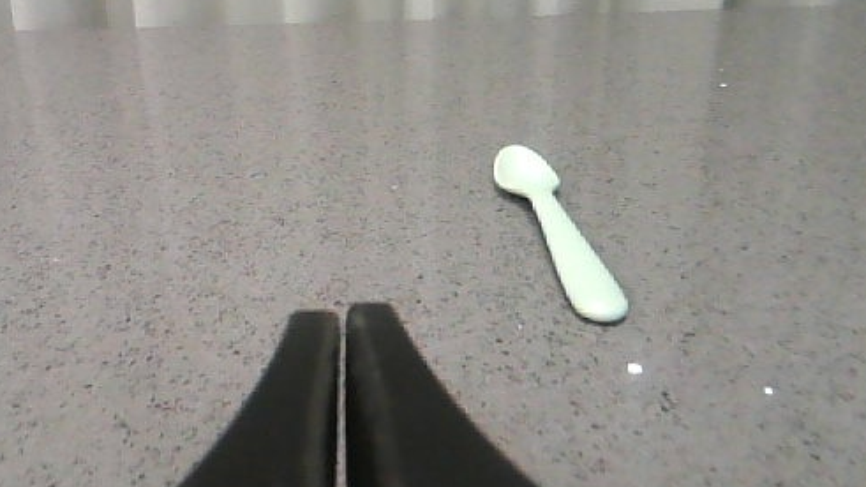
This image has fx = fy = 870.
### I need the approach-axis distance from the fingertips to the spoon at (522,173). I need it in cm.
31.3 centimetres

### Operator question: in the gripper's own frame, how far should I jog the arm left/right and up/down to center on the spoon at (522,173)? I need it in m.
right by 0.102 metres, then down by 0.110 metres

